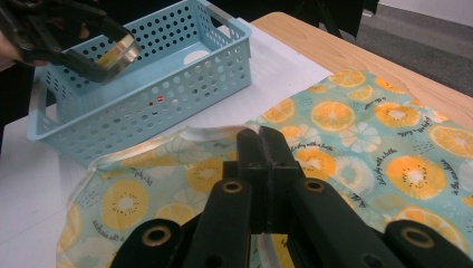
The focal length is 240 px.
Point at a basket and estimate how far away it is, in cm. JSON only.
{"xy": [112, 114], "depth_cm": 28.7}
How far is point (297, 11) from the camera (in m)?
1.33
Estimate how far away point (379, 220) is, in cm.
21.5
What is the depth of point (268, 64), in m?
0.40
